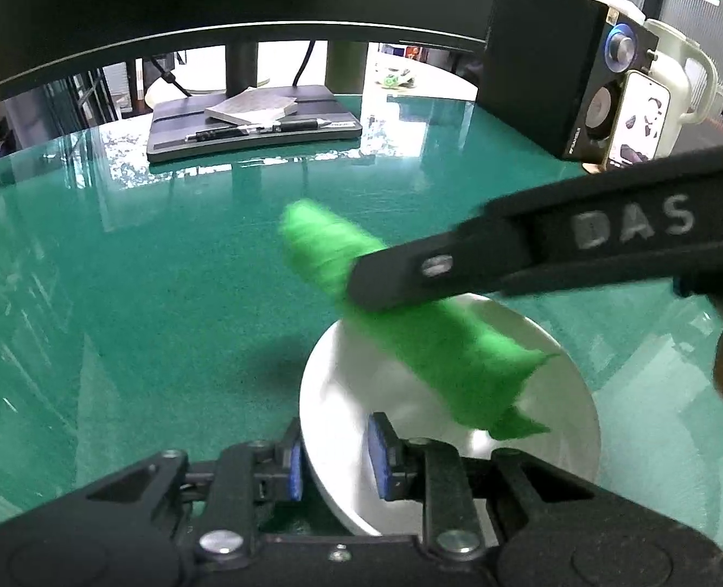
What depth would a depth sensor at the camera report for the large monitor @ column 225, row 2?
Around 284mm

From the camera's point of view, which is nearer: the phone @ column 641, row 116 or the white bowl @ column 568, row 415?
The white bowl

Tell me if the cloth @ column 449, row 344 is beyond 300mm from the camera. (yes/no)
No

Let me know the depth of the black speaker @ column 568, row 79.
Around 405mm

